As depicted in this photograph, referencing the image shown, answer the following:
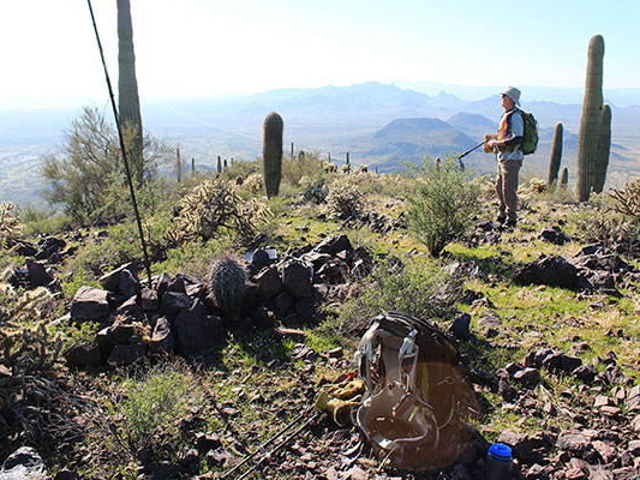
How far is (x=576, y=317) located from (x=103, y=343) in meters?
4.86

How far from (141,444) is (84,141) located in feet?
53.0

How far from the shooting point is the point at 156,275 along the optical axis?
6740 millimetres

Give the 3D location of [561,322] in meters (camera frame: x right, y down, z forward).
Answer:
(2.51, 0.86, 4.86)

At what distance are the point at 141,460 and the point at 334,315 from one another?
2.63 meters

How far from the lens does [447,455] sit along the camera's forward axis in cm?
298

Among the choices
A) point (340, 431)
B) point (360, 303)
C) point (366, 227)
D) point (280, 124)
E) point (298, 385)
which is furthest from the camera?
point (280, 124)

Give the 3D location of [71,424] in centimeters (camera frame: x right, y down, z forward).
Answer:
(-188, 139, 350)

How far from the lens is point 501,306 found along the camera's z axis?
535 cm

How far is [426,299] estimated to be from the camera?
4905 mm

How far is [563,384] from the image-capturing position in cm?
372

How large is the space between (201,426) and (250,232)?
5573 millimetres

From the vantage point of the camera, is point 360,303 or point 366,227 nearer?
point 360,303

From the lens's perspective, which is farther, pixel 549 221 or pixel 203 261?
pixel 549 221

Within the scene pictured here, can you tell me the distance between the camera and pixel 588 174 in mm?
16683

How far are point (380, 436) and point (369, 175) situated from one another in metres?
17.7

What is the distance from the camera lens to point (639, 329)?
450cm

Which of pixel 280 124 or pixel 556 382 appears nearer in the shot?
pixel 556 382

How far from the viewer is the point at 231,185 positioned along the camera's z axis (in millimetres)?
9296

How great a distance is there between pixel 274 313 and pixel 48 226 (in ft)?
36.8

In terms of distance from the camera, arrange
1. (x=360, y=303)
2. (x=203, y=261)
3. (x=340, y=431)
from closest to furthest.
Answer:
(x=340, y=431) < (x=360, y=303) < (x=203, y=261)

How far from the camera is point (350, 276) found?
20.5 feet

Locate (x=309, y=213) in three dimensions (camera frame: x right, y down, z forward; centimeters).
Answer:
(-29, -71, 1224)
